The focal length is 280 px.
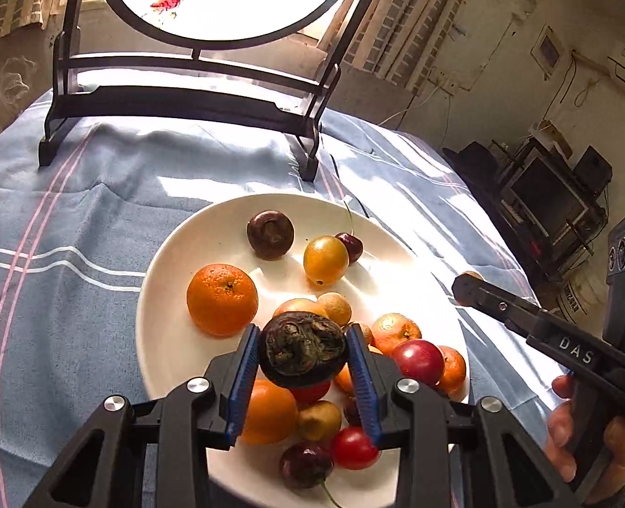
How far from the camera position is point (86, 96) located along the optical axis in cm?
22.2

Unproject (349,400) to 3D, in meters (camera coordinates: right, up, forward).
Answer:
(0.025, -0.093, 0.164)

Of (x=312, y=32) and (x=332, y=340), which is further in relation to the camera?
(x=312, y=32)

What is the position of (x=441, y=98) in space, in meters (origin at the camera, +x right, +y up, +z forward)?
(0.594, 0.716, 1.064)

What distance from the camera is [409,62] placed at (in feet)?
2.593

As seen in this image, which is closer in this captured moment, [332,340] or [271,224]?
[332,340]

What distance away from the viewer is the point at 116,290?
0.544 ft

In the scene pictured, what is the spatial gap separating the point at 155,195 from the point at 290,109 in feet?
0.758

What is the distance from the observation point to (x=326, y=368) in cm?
11.0

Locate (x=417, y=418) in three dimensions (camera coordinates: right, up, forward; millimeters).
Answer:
(28, -42, 61)

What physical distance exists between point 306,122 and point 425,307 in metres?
0.281

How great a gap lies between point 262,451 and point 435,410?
11.7cm

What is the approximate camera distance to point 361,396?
83 mm

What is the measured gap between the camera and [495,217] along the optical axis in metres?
0.965

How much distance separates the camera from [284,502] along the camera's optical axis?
3.93 inches

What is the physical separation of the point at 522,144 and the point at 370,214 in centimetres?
157.8

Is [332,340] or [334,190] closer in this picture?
[332,340]

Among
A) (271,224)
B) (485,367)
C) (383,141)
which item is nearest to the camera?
(271,224)

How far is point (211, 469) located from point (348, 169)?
0.410 m

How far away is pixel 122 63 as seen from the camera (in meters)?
0.216

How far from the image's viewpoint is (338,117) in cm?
57.4

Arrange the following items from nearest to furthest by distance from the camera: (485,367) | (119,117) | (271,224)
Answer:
(271,224)
(485,367)
(119,117)

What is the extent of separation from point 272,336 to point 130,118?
36.3cm
